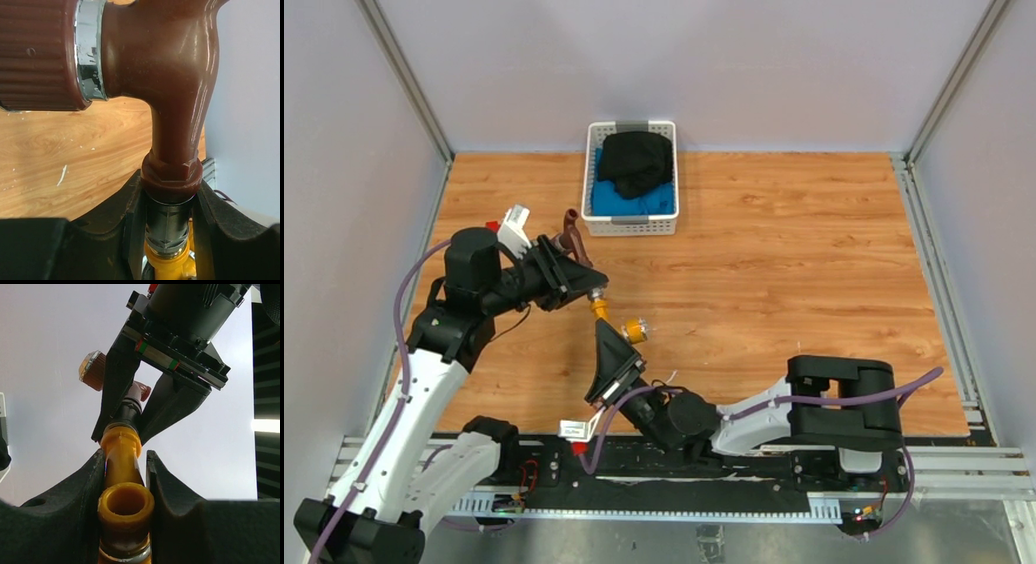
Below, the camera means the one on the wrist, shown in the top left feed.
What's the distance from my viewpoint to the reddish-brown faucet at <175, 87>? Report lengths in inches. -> about 3.1 in
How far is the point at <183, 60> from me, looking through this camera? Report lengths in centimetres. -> about 7.6 cm
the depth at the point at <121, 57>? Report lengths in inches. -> about 3.1 in
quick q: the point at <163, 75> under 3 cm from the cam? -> no
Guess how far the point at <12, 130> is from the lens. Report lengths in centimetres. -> about 34.0 cm
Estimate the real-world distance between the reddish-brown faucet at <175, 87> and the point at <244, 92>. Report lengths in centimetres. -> about 80.5 cm
